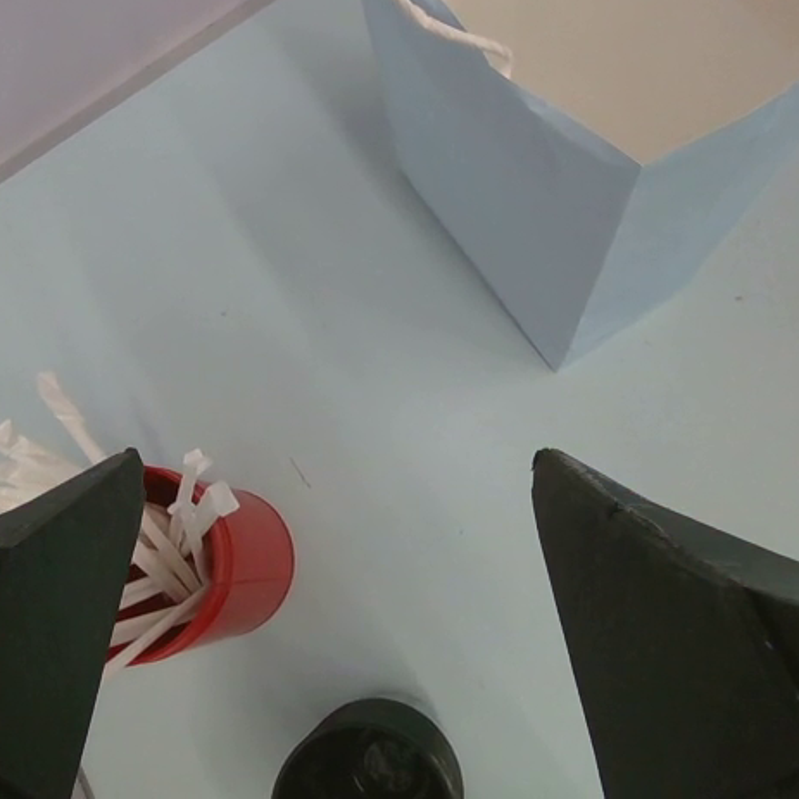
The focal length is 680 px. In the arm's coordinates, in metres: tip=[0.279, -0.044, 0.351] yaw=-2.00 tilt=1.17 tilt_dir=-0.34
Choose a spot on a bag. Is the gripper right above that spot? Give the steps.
Bag: pixel (587, 159)
Where the gripper would land: (438, 546)
Error right in the image ~ 0.078 m
Error up in the image ~ 0.124 m
Image right, in the arm's axes = (cos(yaw), sin(yaw)) = (cos(-2.00), sin(-2.00)) = (-0.416, -0.909)
Image up, in the arm's axes = (-sin(yaw), cos(yaw)) = (0.909, -0.416)
Move = error right * image right + error up * image up = 0.078 * (-0.416, -0.909) + 0.124 * (0.909, -0.416) = (0.080, -0.122) m
New position = tip + move = (0.279, -0.044) + (0.080, -0.122) = (0.359, -0.166) m
Distance to move = sqrt(0.080**2 + (-0.122)**2) = 0.146 m
Lined up (within 0.02 m)? 0.146 >= 0.02, so no
